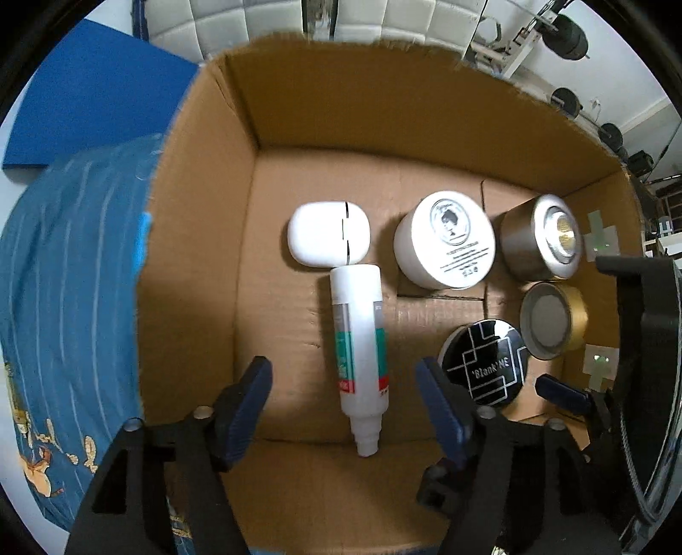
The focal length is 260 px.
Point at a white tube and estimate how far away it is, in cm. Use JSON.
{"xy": [356, 286], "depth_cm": 15.7}
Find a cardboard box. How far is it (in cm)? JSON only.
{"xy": [282, 124], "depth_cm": 15.8}
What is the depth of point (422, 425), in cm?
18.3
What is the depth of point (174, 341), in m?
0.102
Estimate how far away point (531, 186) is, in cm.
19.6
